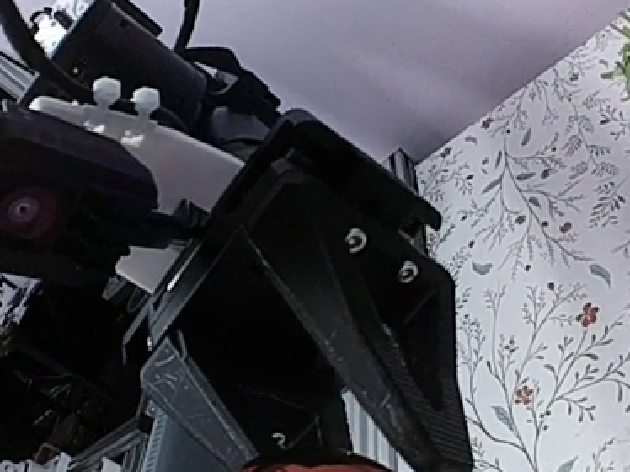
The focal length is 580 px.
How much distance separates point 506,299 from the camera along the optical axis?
473 mm

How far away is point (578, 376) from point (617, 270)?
9.1cm

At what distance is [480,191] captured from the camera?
0.60m

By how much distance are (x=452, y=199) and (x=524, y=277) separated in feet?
0.57

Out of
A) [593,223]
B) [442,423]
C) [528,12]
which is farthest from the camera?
[528,12]

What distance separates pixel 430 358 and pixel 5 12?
139mm

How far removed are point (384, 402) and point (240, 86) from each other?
20.2cm

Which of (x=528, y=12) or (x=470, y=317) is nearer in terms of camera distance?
(x=470, y=317)

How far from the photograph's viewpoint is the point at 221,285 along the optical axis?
15.7 centimetres

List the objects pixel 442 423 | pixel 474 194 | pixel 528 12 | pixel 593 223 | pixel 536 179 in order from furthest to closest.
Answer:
pixel 528 12
pixel 474 194
pixel 536 179
pixel 593 223
pixel 442 423

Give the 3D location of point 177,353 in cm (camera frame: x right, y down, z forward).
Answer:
(-3.8, 3.2, 15.3)

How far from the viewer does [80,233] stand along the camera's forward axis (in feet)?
0.42

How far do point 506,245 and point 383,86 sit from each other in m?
0.31

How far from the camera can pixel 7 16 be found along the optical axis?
0.12 m

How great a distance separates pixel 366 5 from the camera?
66.7 cm

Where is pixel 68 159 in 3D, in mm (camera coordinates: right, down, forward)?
(-53, -17, 116)

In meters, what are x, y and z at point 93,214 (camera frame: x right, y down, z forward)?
(-0.052, -0.005, 0.128)

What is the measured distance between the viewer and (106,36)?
0.19m

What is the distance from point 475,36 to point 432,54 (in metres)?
0.06

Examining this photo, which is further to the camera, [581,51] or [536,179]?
[581,51]

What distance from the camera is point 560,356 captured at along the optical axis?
1.293 ft

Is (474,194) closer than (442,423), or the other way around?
(442,423)

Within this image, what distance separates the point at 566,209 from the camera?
1.579 feet
